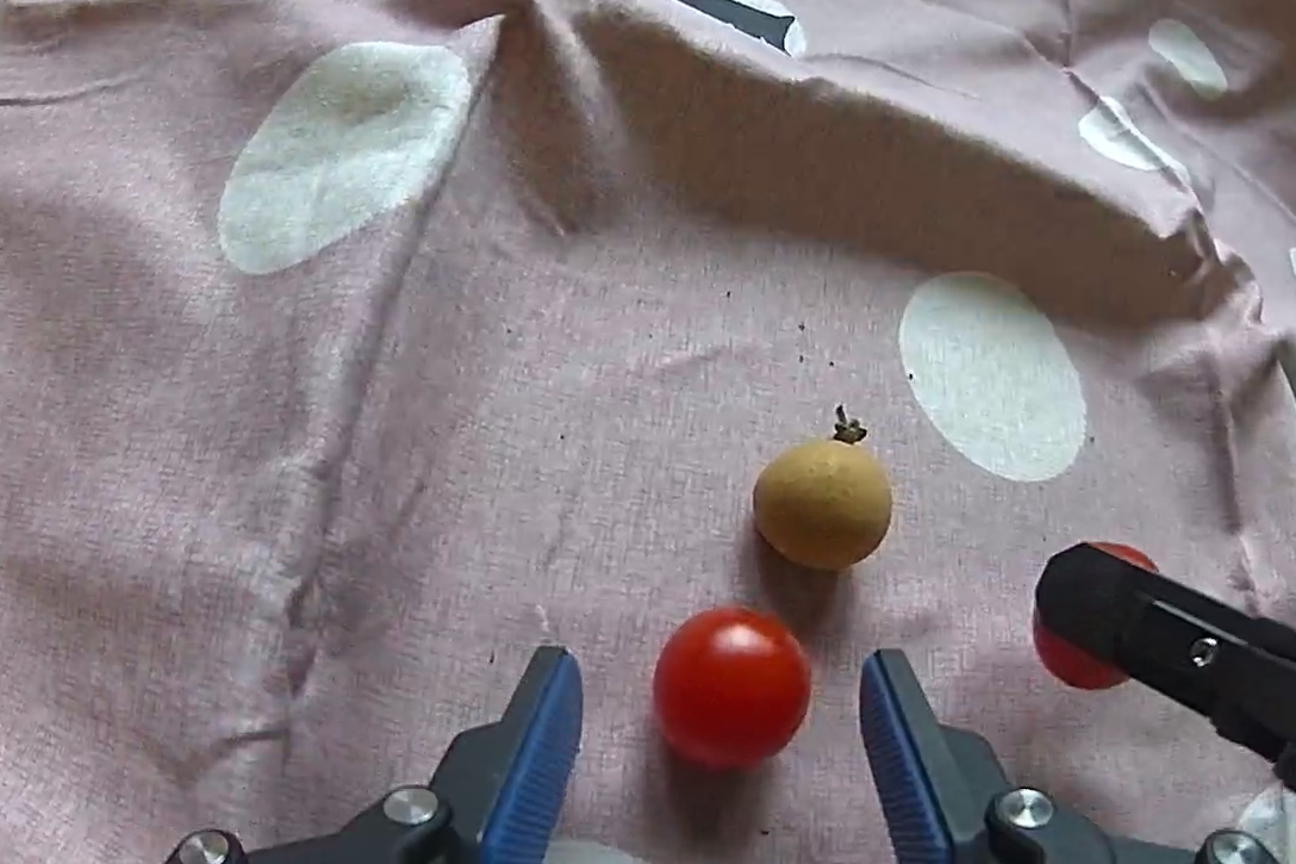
What's the z-distance of the pink spotted cloth from the camera, in metres? Use a full sentence.
Answer:
The pink spotted cloth sits 0.11m from the camera.
Does the round red cherry tomato at x=733, y=670 measure less than 0.04m from side to side?
Answer:
yes
Where along the depth axis is the round red cherry tomato at x=733, y=670, counting from the camera, in metres? Use a full sentence.
Answer:
The round red cherry tomato at x=733, y=670 is at a depth of 0.11m.
